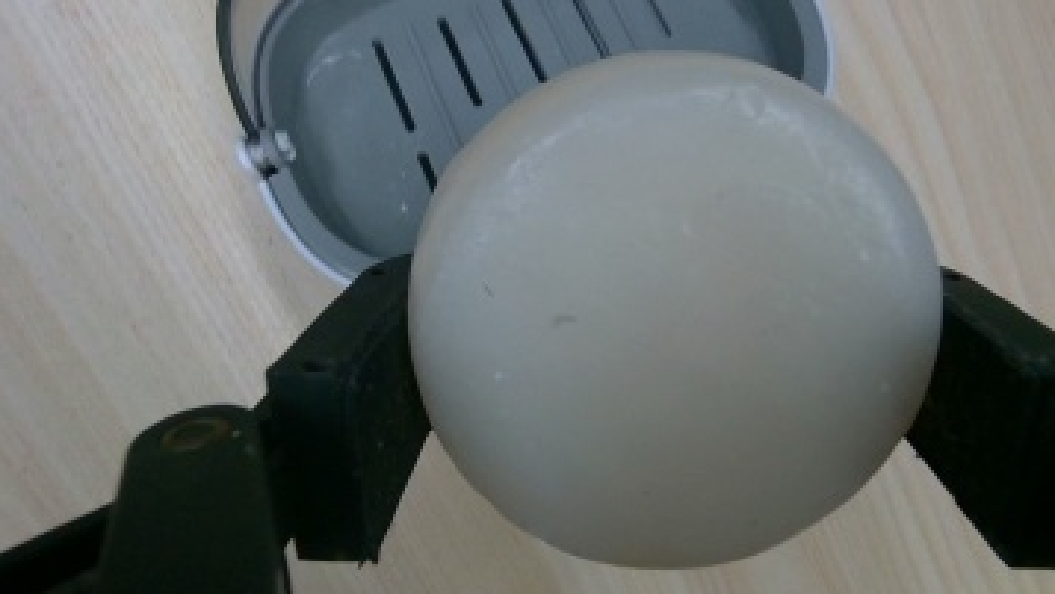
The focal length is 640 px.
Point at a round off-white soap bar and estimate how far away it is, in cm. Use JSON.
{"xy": [675, 291], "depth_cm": 7.2}
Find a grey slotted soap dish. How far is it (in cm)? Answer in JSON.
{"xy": [435, 19], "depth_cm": 15.0}
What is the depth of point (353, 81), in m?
0.147
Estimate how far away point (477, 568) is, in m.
0.191
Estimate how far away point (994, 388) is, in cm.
7.4
